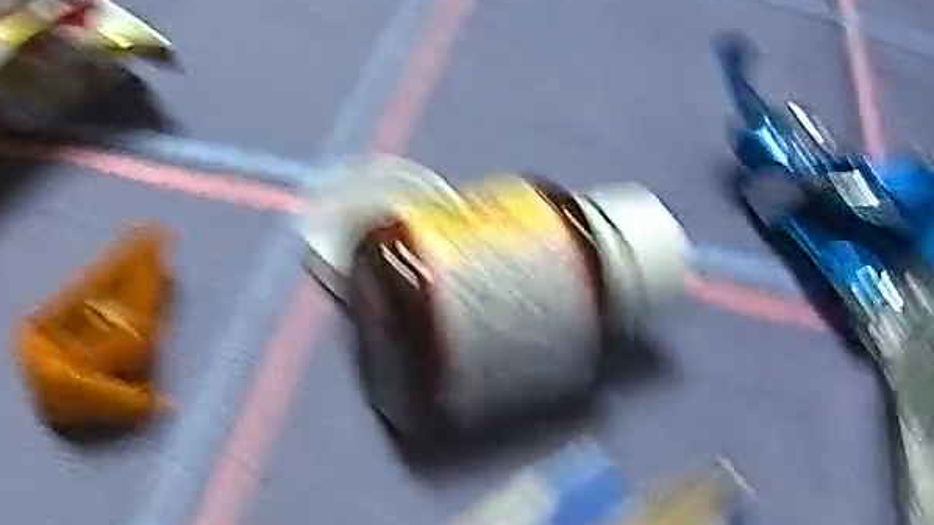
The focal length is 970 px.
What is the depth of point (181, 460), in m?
0.195
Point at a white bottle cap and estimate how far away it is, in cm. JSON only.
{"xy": [644, 250], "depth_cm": 19.9}
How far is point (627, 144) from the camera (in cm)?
27.7
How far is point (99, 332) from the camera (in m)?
0.200
